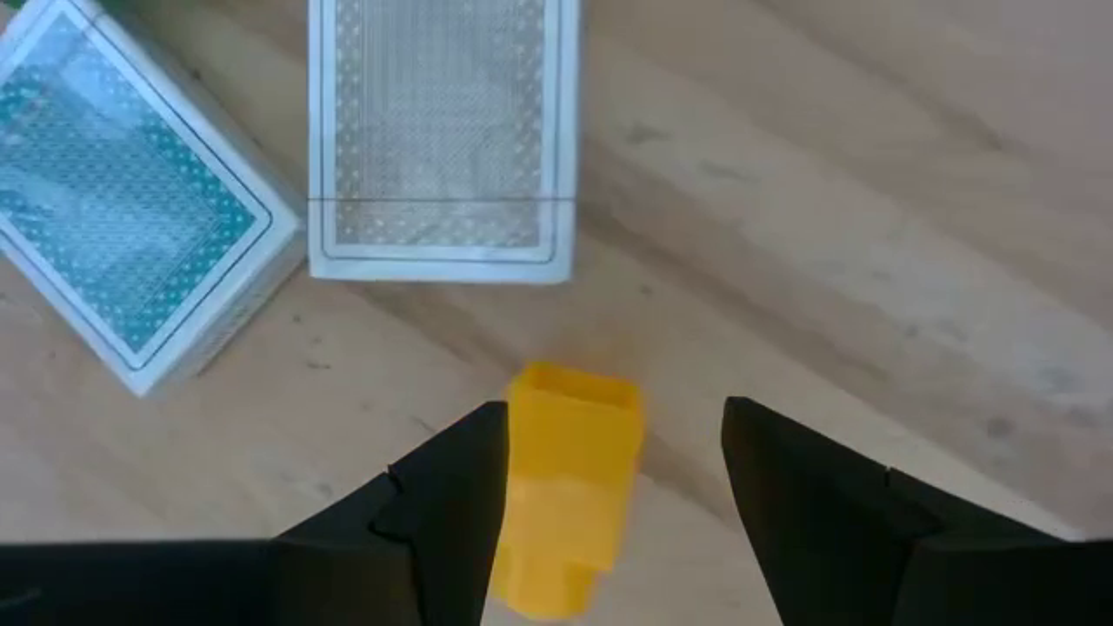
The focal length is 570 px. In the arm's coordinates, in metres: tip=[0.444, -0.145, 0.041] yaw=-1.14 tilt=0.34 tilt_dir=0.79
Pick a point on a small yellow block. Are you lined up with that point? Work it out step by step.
Small yellow block: at (566, 487)
Spot straight below the gripper: (616, 401)
Gap right in the image: about -0.011 m
Gap up in the image: about -0.019 m
Image right, in the arm's axes = (cos(yaw), sin(yaw)) = (cos(-1.14), sin(-1.14)) = (0.418, -0.909)
Image up, in the arm's axes = (-sin(yaw), cos(yaw)) = (0.909, 0.418)
Move = gap right * image right + gap up * image up = -0.011 * (0.418, -0.909) + (-0.019) * (0.909, 0.418) = (-0.022, 0.002) m
Goal = tip + move = (0.444, -0.145) + (-0.022, 0.002) = (0.422, -0.143) m
Length of the move = sqrt((-0.022)^2 + 0.002^2) = 0.022 m
Lined up (within 0.02 m)? 0.022 >= 0.02, so no
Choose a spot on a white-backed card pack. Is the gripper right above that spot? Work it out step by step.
White-backed card pack: at (440, 141)
Spot straight below the gripper: (616, 401)
Gap right in the image: about -0.041 m
Gap up in the image: about 0.061 m
Image right, in the arm's axes = (cos(yaw), sin(yaw)) = (cos(-1.14), sin(-1.14)) = (0.418, -0.909)
Image up, in the arm's axes = (-sin(yaw), cos(yaw)) = (0.909, 0.418)
Move = gap right * image right + gap up * image up = -0.041 * (0.418, -0.909) + 0.061 * (0.909, 0.418) = (0.038, 0.063) m
Goal = tip + move = (0.444, -0.145) + (0.038, 0.063) = (0.482, -0.082) m
Length of the move = sqrt(0.038^2 + 0.063^2) = 0.074 m
Lined up (within 0.02 m)? 0.074 >= 0.02, so no
